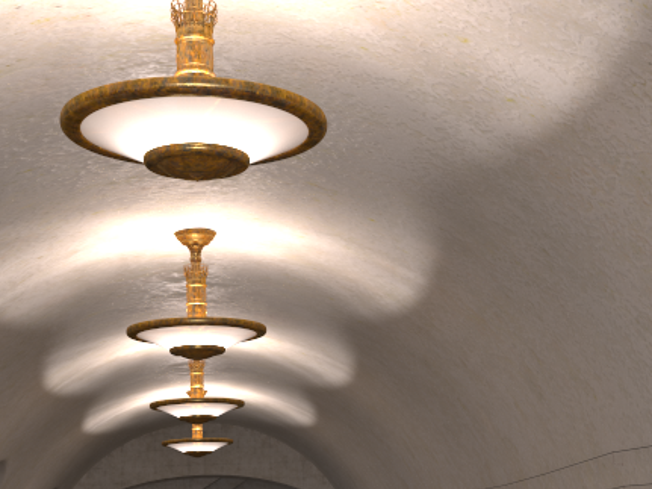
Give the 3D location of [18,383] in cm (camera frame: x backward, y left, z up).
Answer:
(-1343, 296, -137)

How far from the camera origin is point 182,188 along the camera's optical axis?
9.00 metres

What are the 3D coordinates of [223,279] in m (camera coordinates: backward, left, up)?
(-11.88, 0.88, -0.31)

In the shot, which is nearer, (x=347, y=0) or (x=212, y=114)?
(x=212, y=114)

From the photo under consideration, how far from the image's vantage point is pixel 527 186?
7.09 metres

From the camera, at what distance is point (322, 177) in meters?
8.50

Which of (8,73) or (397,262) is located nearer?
(8,73)

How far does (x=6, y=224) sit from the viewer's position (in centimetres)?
873

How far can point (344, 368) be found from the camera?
14609mm

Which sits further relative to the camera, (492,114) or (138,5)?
(492,114)

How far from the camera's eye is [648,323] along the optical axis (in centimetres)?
715

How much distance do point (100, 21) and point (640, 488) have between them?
4.47 metres

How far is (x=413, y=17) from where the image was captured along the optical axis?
5907mm

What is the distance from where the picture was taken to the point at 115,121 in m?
5.12

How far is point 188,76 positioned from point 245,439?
19.7 metres

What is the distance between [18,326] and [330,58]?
5670mm

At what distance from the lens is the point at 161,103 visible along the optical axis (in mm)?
4977

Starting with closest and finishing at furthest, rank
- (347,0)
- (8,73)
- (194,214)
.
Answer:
(347,0) → (8,73) → (194,214)

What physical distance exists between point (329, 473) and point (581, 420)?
47.9ft

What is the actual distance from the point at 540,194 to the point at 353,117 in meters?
1.09

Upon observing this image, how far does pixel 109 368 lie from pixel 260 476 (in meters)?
8.92

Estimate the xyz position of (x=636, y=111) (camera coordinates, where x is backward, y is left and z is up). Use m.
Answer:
(-5.65, -1.31, 0.57)

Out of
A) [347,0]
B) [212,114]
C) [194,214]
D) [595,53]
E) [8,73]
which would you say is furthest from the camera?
[194,214]
